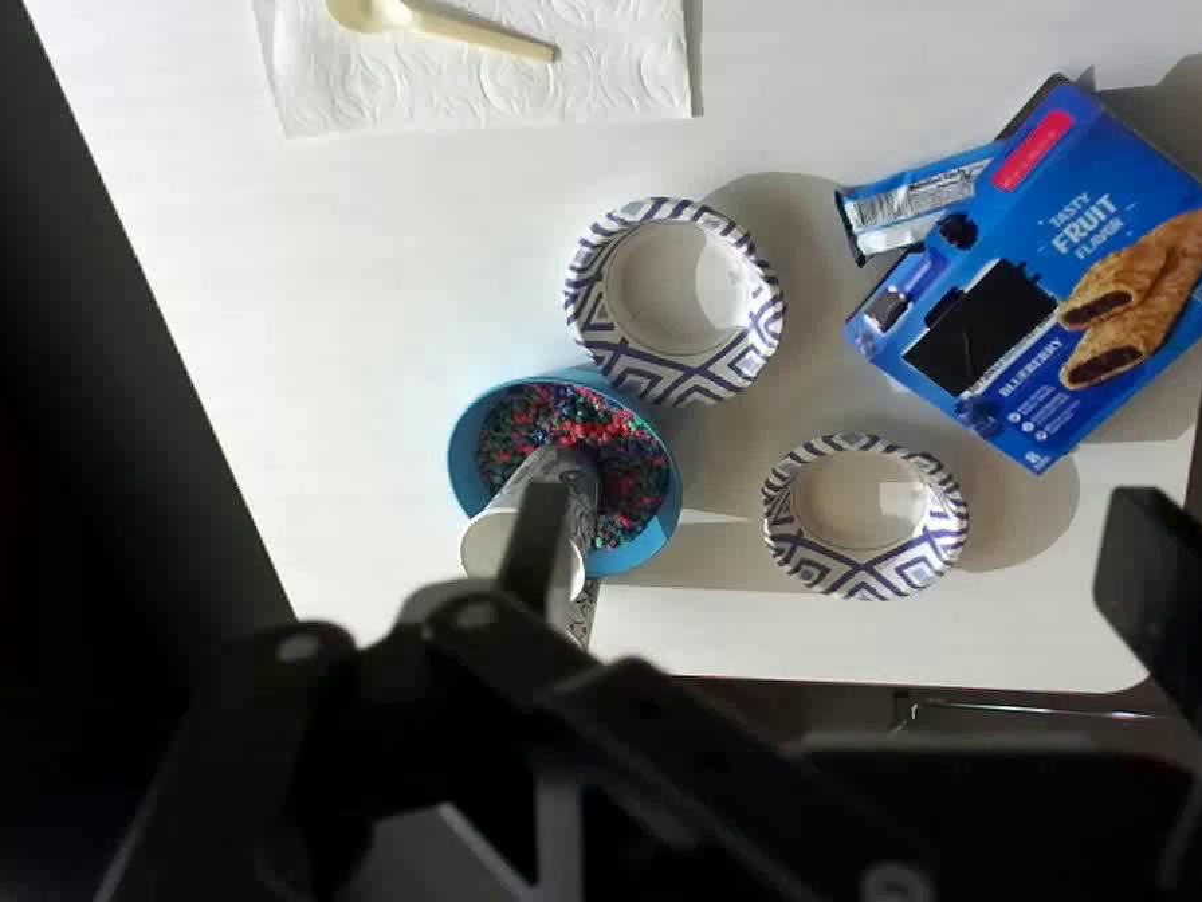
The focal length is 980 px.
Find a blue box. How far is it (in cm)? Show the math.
Pixel: (1057, 278)
Opposite edges: (958, 419), (1174, 165)
Size in pixels = √((1174 − 958)² + (419 − 165)²) = 333 px
Physical size ≈ 19.1 cm
Depth = focal length × physical size ÷ size in pixels = 980 × 19.1 ÷ 333 = 56.2 cm
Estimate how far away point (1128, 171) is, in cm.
54.0
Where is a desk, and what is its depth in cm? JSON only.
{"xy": [387, 298], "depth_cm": 73.3}
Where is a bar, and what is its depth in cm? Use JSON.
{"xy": [915, 202], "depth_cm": 59.1}
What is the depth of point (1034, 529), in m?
0.723
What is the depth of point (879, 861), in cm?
7.1
